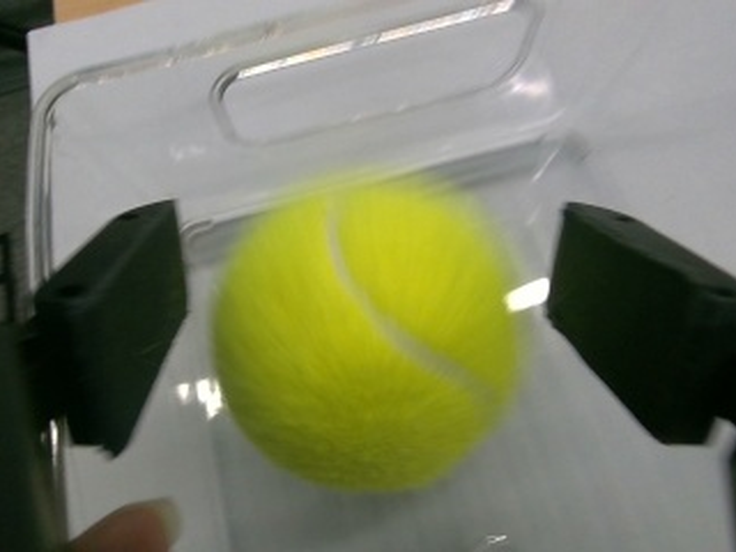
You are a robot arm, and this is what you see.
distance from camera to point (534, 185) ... 180 mm.
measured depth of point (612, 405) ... 154 mm.
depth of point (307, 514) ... 145 mm.
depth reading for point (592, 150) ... 184 mm.
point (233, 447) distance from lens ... 153 mm.
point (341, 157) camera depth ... 186 mm.
